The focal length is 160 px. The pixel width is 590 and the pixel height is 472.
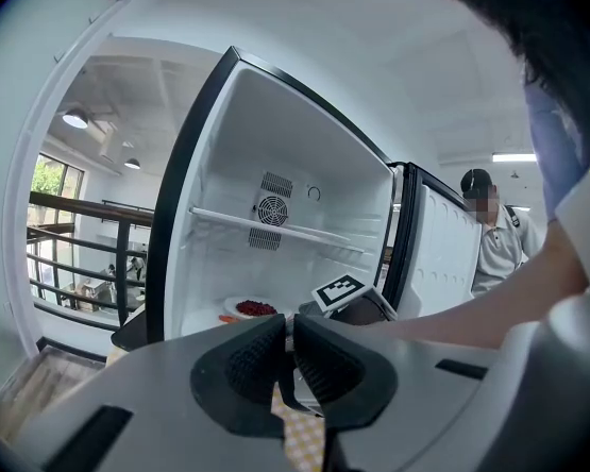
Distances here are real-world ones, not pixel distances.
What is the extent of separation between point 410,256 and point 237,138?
445mm

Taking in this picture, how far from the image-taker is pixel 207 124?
134 mm

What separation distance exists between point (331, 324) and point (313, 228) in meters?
0.407

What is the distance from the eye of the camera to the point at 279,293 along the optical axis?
452mm

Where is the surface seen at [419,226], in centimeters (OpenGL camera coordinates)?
(27.7, 2.0, -30.9)

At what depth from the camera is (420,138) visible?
230.7 centimetres

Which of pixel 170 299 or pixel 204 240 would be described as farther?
pixel 204 240

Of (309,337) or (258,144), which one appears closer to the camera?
(309,337)

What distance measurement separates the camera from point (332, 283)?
0.689 feet

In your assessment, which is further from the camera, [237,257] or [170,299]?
[237,257]

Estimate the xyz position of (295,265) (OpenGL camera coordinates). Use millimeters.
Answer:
(0, -87, -472)

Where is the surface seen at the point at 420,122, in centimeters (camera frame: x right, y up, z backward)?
(248.6, 221.6, -230.2)

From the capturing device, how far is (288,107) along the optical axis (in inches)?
8.16

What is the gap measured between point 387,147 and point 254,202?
6.947 ft

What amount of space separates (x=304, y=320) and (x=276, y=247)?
1.123 ft

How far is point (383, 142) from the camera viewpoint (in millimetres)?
1664

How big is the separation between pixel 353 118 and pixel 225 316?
189.0cm

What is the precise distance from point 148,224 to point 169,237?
852 millimetres

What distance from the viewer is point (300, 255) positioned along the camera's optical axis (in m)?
0.478

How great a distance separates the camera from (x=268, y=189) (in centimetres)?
39.7

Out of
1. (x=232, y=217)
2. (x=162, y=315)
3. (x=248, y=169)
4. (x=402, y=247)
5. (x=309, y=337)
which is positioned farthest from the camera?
(x=248, y=169)

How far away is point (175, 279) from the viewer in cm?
14.7

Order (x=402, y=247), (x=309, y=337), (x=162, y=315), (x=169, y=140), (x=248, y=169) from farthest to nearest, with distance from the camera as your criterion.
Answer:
(x=169, y=140)
(x=248, y=169)
(x=402, y=247)
(x=162, y=315)
(x=309, y=337)
